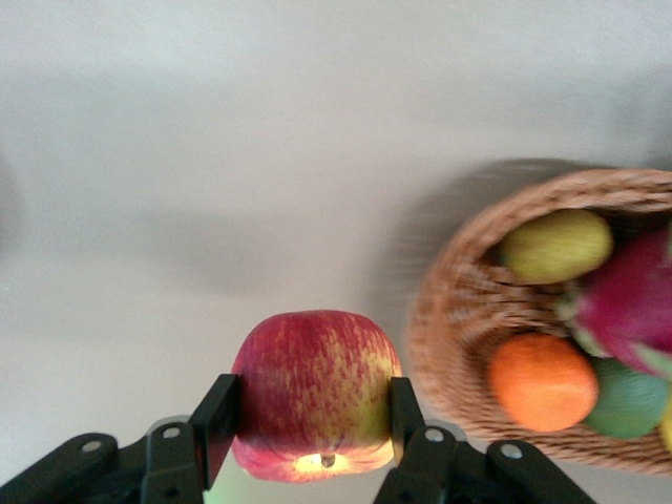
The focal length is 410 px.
If a spotlight sweeping sideways lit the apple first and then the orange fruit at pixel x=544, y=383, which way was it moving, right or left?
=> right
Assuming identical actual sizes, which would cover more pixels: the orange fruit at pixel x=544, y=383 or the apple?
=> the apple
Say someone nudges the wicker basket at pixel x=473, y=305 straight away from the middle of the picture. Would it slide left or right?
=> right
If the image were cropped to keep only x >= width / 2, would the orange fruit at pixel x=544, y=383 be cut out?
=> no
Would the test x < width / 2 evaluate to true for the wicker basket at pixel x=473, y=305?
=> no
